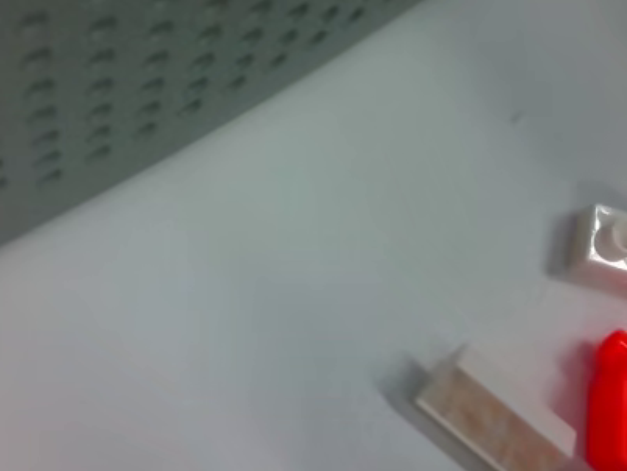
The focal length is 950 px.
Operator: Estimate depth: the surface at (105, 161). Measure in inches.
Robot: The surface at (105, 161) sits about 7.3 in away.
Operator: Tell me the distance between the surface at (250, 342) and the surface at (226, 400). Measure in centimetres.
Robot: approx 1.4 cm
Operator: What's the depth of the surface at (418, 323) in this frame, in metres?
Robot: The depth is 0.224 m.
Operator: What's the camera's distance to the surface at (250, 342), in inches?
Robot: Around 8.4 in.
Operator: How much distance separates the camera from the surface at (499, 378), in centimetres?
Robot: 21.0 cm from the camera.
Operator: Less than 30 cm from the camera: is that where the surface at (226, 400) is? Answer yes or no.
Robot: yes
